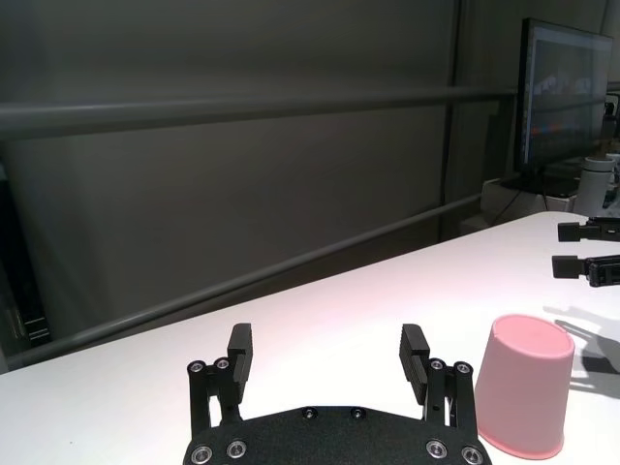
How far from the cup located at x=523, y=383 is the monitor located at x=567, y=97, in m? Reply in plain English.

The 3D distance between the monitor located at x=567, y=97 and the cup located at x=523, y=383 comes to 1.151m.

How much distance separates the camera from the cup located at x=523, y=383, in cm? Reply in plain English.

The cup located at x=523, y=383 sits 25.3cm from the camera.

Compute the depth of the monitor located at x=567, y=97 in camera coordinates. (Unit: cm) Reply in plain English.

The monitor located at x=567, y=97 appears at a camera distance of 109.3cm.

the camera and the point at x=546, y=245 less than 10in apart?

No

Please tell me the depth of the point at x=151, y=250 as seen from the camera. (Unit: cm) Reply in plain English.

From the lens, the point at x=151, y=250 is about 83.9cm away.

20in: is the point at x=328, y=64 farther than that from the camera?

Yes

